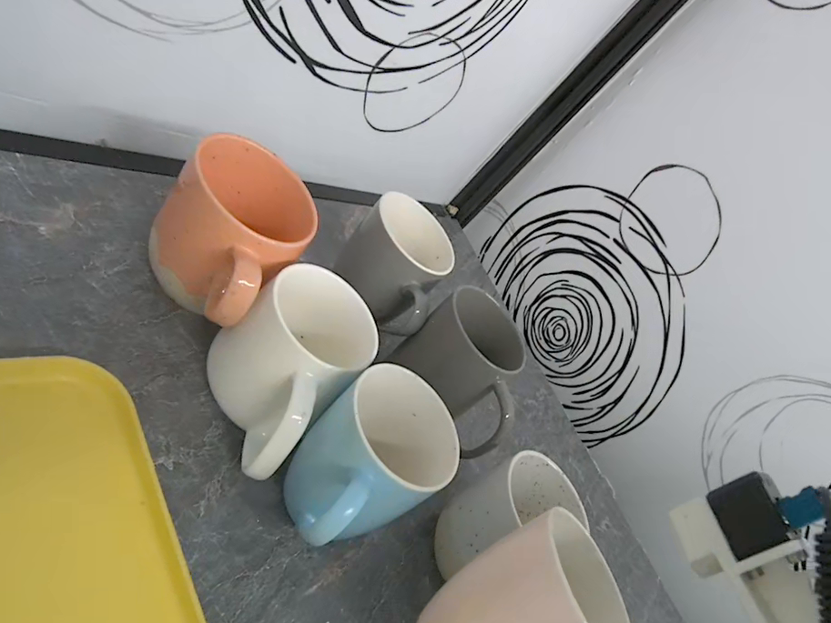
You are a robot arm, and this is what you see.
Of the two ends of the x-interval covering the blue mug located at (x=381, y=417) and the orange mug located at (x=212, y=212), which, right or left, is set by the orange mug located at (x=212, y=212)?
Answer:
Left
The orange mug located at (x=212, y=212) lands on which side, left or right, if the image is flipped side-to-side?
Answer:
Right
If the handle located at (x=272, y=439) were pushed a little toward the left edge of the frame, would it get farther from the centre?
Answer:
Yes
